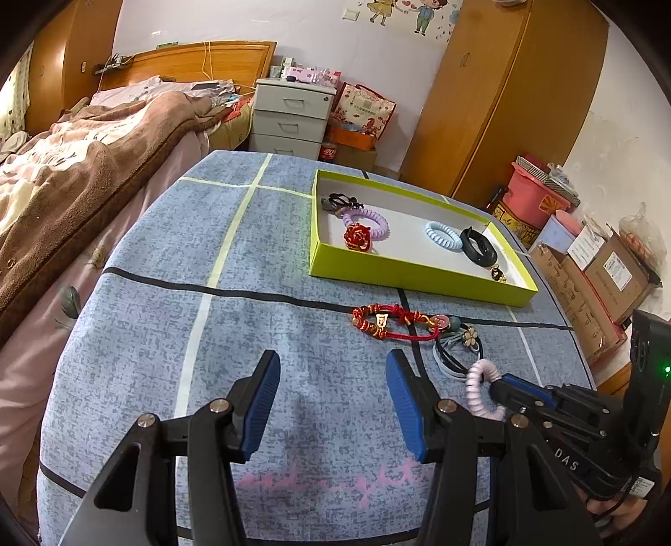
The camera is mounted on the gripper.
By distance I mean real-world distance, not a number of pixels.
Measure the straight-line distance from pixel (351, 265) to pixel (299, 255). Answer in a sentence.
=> The real-world distance between pixel (351, 265) and pixel (299, 255) is approximately 5.0 cm.
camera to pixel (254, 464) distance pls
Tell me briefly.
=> The depth of pixel (254, 464) is 10.7 cm.
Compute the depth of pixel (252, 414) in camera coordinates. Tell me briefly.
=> The camera is separated from pixel (252, 414) by 7.4 cm.
